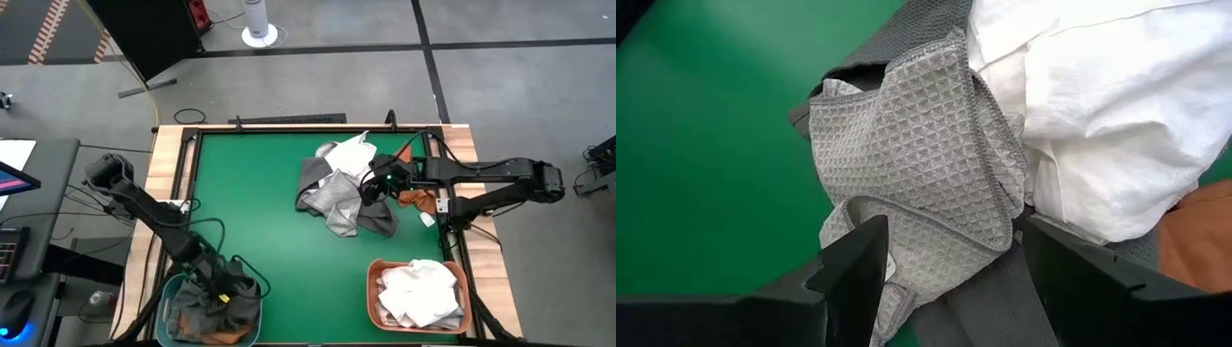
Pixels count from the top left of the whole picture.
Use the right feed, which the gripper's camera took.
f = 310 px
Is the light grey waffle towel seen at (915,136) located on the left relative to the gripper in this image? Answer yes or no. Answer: Yes
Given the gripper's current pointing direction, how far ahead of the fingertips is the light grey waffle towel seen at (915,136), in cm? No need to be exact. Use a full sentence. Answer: Measured along the approach axis, the fingertips are short of the light grey waffle towel seen at (915,136) by 8 centimetres.
